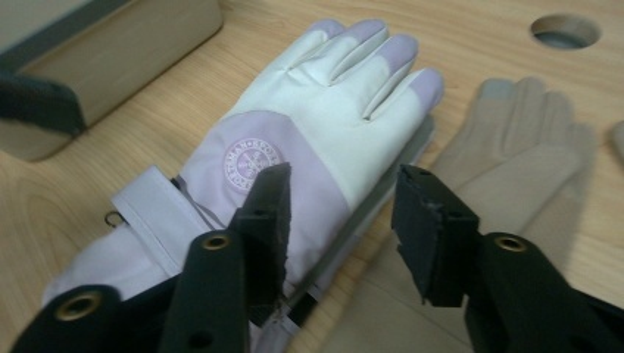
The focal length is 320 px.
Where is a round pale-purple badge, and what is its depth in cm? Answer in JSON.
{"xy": [252, 155], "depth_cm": 15.5}
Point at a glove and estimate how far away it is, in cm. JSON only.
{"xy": [330, 111], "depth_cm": 16.6}
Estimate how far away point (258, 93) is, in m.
0.181
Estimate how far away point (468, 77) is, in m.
0.259
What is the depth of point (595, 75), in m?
0.239
